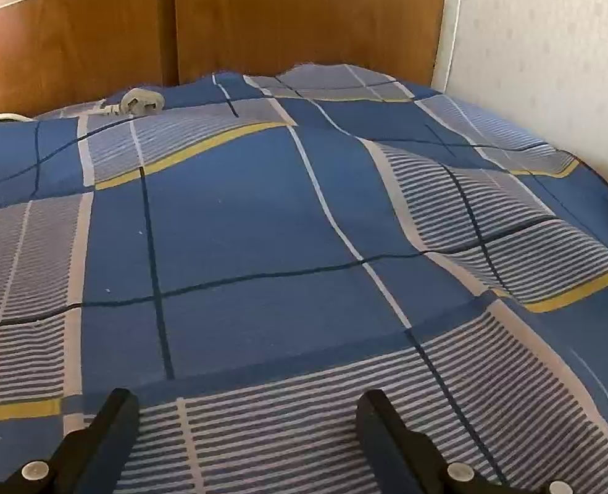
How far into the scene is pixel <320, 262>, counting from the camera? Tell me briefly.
Pixel <320, 262> sits 176 millimetres from the camera.
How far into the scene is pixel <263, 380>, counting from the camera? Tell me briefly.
Pixel <263, 380> sits 123 millimetres from the camera.
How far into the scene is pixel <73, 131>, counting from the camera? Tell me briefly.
Pixel <73, 131> sits 229 millimetres from the camera.
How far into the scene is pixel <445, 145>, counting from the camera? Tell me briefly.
Pixel <445, 145> sits 328 millimetres from the camera.
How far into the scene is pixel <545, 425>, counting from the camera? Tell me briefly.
Pixel <545, 425> sits 107 millimetres from the camera.
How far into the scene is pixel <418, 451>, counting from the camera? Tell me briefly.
Pixel <418, 451> sits 76 millimetres from the camera.
